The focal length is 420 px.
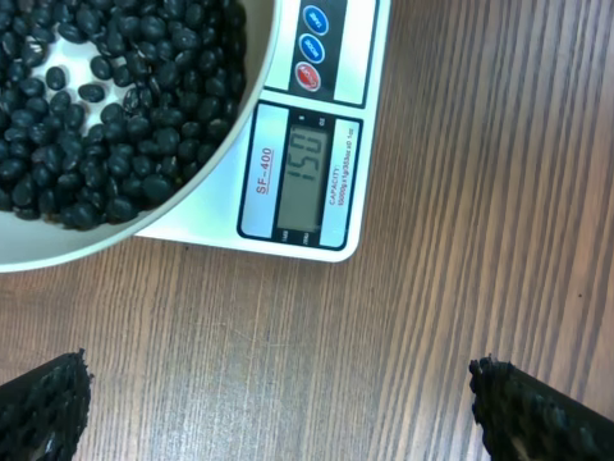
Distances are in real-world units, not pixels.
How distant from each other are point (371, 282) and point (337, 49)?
4.75 inches

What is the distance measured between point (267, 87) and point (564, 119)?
165mm

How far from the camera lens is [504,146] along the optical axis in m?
0.230

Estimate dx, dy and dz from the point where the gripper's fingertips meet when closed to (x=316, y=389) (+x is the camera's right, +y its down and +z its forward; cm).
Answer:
(0.9, 5.1, 12.7)

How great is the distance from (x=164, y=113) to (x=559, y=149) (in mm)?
209

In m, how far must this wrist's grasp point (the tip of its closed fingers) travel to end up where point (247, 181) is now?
0.122

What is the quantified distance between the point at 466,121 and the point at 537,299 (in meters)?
0.106

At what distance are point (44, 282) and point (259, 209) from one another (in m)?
0.121

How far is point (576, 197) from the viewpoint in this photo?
9.21 inches

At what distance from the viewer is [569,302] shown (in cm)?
23.4

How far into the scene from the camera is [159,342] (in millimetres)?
215

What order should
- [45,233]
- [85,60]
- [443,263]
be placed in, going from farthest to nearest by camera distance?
[443,263], [85,60], [45,233]

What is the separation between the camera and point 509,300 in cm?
23.1

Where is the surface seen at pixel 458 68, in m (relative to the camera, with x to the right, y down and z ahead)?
(0.082, -0.088, 0.228)

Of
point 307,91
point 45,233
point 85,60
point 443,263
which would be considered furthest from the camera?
point 443,263

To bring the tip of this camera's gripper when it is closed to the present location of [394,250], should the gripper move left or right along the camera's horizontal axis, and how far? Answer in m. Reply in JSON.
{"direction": "right", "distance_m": 0.051}

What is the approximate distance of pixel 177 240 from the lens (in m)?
0.197

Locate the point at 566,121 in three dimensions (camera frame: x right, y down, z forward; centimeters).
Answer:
(14.3, -6.1, 23.3)

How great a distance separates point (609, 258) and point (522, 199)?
0.198ft

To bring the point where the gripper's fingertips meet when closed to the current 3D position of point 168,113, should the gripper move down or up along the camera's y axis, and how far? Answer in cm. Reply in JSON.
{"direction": "up", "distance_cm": 8.2}

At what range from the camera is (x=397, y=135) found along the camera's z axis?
22.5 centimetres

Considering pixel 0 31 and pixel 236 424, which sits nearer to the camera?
pixel 0 31

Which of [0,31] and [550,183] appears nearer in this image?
[0,31]

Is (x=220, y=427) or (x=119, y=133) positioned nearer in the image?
(x=119, y=133)

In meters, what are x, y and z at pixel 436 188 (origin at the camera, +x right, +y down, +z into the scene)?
(0.070, -0.022, 0.227)

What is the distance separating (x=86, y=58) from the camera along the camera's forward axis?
175 mm

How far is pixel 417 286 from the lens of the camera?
22.6 centimetres
